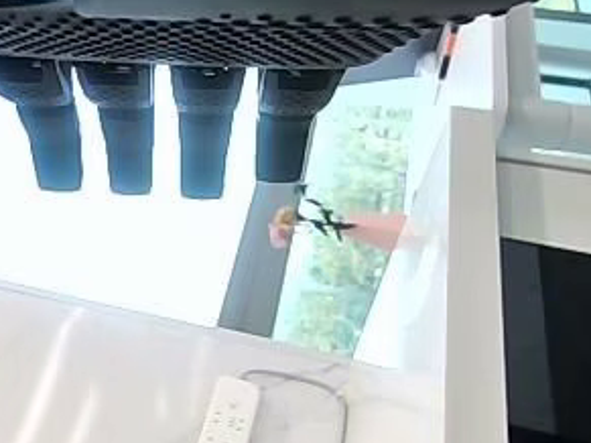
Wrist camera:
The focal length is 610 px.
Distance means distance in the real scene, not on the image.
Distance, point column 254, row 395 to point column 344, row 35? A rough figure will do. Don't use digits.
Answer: Sixty-nine centimetres
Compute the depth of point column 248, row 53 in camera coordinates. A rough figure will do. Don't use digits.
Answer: Nine centimetres
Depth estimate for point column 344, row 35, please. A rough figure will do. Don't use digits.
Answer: Eight centimetres
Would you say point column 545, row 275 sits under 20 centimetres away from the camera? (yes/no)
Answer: No
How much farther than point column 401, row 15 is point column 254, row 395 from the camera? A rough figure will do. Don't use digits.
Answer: Sixty-six centimetres
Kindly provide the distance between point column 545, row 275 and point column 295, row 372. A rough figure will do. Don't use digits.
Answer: Thirty-six centimetres
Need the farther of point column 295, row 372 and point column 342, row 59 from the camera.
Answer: Point column 295, row 372
